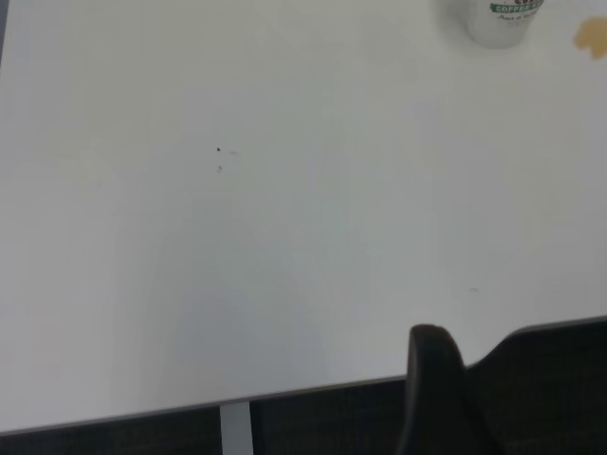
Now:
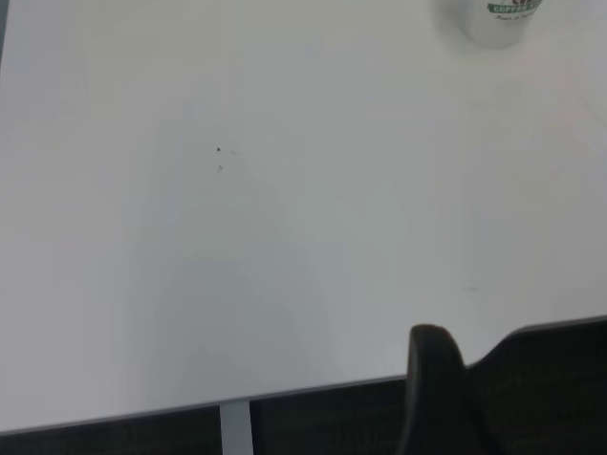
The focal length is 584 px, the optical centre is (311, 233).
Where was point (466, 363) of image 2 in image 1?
[466, 364]
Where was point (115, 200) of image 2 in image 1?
[115, 199]
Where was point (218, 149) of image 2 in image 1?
[218, 149]
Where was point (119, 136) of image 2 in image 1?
[119, 135]
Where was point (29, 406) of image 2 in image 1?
[29, 406]
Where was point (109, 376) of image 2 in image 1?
[109, 375]
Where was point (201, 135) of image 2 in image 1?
[202, 134]
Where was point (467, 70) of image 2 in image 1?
[469, 70]
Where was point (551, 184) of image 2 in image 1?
[552, 185]
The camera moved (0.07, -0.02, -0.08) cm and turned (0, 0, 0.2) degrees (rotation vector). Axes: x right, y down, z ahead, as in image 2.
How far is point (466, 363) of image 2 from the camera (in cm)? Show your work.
Same point in image 1: (466, 364)
Lens distortion: small
With the camera's turn undone = (466, 364) rotated by (0, 0, -0.2) degrees = (466, 363)
Shift in x = 466 - 466 = 0 px, too small to triangulate
Estimated depth: about 46.0 cm
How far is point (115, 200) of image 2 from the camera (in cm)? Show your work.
Same point in image 1: (115, 199)
Lens distortion: small
With the camera's turn undone = (115, 199) rotated by (0, 0, -0.2) degrees = (115, 200)
Shift in x = 115 - 115 = 0 px, too small to triangulate
Estimated depth: about 53.0 cm
